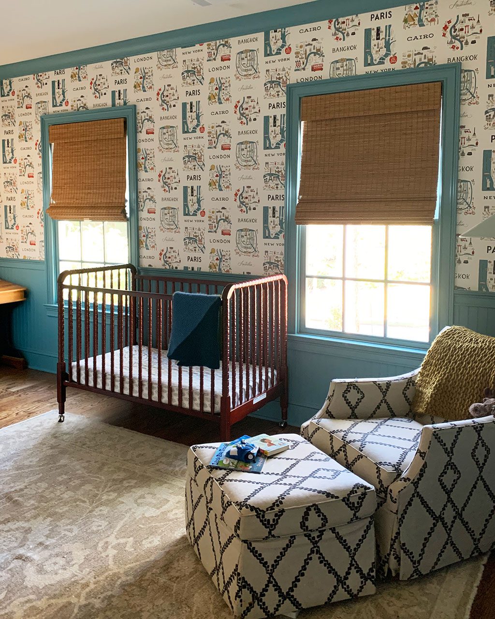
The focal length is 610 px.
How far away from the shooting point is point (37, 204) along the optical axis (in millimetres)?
4762

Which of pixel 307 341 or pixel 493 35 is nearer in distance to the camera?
pixel 493 35

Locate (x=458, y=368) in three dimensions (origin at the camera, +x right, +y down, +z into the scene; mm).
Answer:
(866, 243, 2502)

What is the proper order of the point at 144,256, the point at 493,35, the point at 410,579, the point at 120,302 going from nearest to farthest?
the point at 410,579 → the point at 493,35 → the point at 120,302 → the point at 144,256

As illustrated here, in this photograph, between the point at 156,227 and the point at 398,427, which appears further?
the point at 156,227

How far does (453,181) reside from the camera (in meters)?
3.02

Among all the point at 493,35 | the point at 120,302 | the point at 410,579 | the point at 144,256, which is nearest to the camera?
the point at 410,579

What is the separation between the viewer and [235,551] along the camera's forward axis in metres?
1.91

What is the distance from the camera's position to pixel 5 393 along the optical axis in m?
4.30

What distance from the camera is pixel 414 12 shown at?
3.04 m

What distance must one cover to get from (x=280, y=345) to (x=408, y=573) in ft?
5.48

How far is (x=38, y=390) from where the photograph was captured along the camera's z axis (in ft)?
14.3

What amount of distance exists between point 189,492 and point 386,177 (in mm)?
1875

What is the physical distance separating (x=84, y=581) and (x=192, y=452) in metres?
0.57

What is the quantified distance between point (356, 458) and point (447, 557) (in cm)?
45

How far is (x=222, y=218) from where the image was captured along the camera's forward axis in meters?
3.81

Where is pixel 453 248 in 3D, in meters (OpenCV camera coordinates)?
(1.03, -0.30, 3.06)

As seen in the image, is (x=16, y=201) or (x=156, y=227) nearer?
(x=156, y=227)

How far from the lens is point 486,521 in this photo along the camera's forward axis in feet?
7.24

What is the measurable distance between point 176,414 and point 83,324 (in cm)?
129

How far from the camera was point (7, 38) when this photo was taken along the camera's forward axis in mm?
4023

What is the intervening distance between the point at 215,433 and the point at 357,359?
3.04 feet

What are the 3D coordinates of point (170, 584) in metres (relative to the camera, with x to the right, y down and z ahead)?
(-0.26, 0.94, 2.09)
